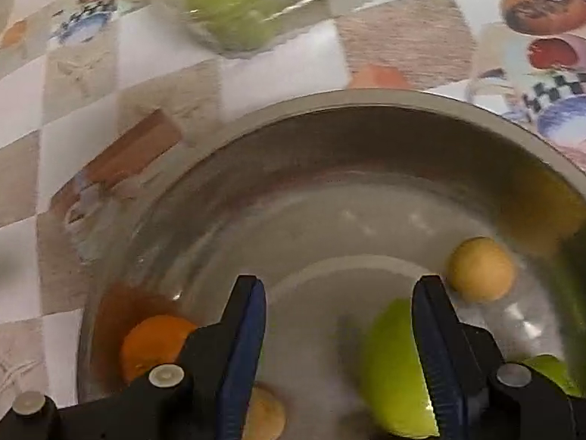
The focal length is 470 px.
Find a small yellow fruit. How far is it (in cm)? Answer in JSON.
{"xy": [481, 269], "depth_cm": 16.2}
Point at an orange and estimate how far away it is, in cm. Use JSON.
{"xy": [157, 338], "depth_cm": 16.6}
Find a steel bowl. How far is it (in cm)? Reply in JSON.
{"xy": [338, 198], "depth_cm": 20.0}
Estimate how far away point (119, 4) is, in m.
0.28
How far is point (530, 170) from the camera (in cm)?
16.4
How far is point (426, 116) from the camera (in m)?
0.18
